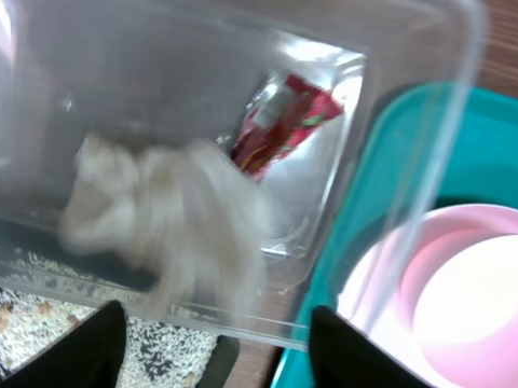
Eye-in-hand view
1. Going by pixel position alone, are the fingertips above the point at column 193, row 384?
Yes.
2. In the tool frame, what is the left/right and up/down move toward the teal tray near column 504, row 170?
Right 8.7 inches; down 1.1 inches.
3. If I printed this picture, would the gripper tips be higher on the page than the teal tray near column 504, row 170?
No.
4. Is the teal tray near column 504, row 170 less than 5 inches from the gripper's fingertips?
No.
